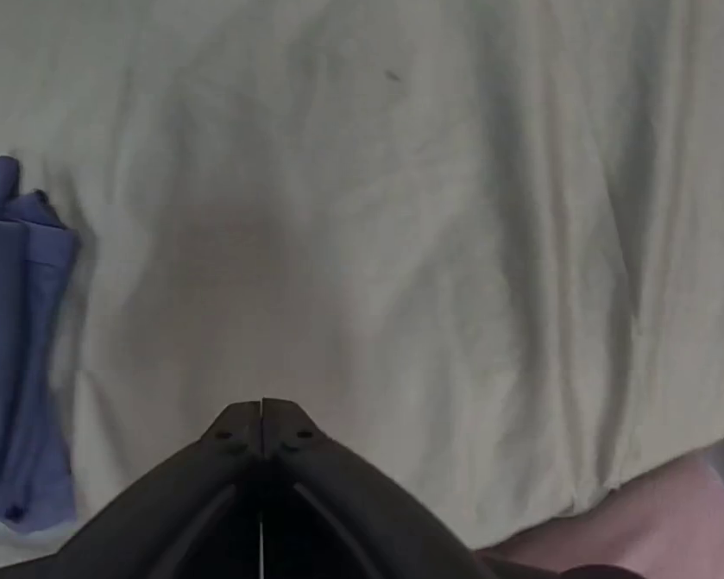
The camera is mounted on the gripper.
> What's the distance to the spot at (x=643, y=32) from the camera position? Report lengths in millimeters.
Estimated at 190 millimetres.
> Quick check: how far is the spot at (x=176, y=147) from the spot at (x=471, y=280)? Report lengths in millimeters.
About 146 millimetres.
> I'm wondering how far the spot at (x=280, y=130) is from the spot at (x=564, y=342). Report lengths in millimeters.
Just about 146 millimetres.
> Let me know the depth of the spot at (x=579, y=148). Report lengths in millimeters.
Roughly 183 millimetres from the viewpoint.
